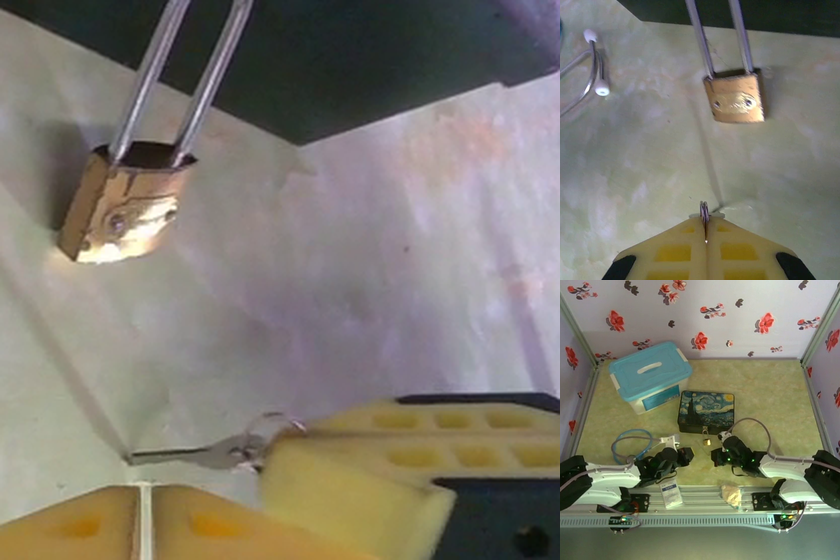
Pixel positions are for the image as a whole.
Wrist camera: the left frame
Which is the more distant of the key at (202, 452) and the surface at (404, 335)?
The surface at (404, 335)
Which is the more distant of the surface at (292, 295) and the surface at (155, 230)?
The surface at (292, 295)
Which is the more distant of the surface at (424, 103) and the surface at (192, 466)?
The surface at (424, 103)
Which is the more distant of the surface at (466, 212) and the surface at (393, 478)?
The surface at (466, 212)
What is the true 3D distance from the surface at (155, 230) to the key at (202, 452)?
0.058 metres
